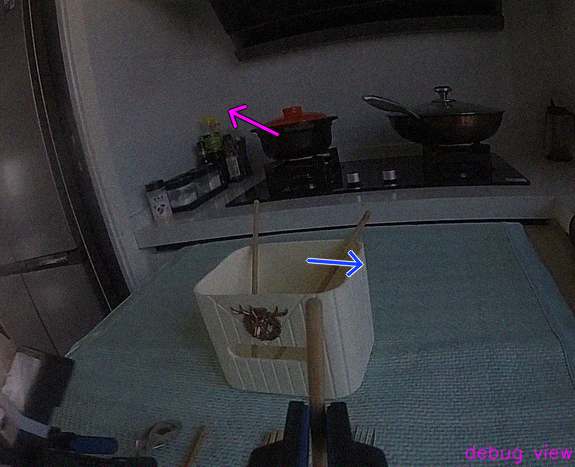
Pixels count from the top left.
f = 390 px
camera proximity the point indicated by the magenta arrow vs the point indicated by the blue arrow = point indicated by the blue arrow
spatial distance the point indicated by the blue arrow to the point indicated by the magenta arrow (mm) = 1176
